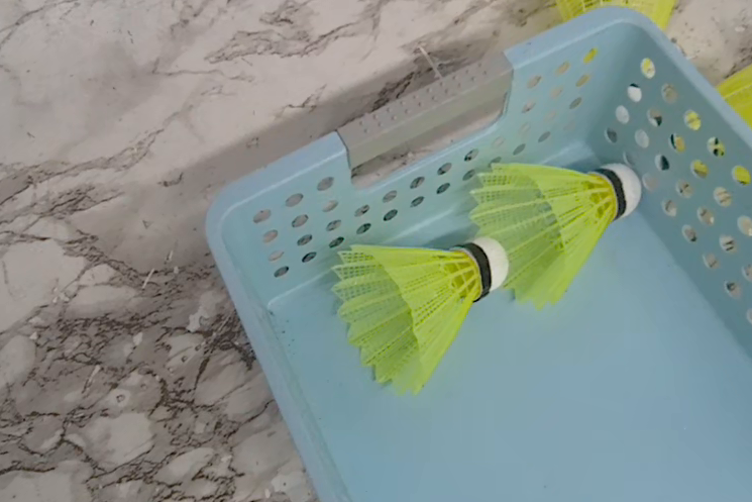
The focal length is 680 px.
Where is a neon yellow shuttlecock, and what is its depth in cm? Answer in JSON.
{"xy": [545, 209], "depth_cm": 29.8}
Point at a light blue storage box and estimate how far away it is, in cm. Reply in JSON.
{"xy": [720, 458], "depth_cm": 29.7}
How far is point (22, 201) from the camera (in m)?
0.367
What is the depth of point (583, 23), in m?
0.294
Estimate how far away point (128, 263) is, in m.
0.349
